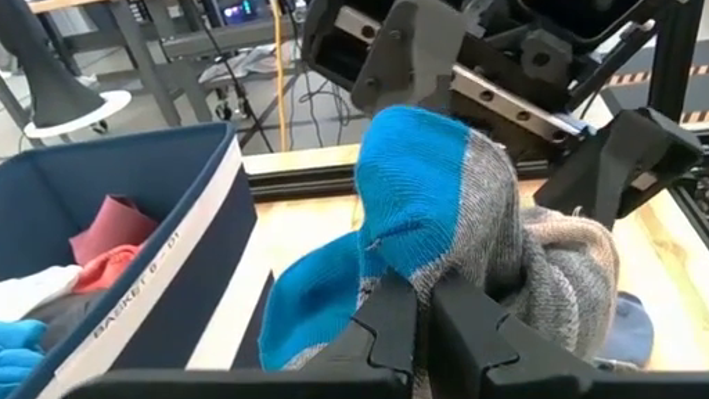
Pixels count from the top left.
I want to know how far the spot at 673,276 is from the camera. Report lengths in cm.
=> 48.8 centimeters.
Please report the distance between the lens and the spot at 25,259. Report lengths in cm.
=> 48.4 centimeters.
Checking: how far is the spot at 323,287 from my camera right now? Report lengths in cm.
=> 12.5 centimeters.
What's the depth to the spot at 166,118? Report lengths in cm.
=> 275.1 centimeters.
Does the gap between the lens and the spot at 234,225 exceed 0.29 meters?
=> Yes.
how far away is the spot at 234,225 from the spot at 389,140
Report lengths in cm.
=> 33.3 centimeters.
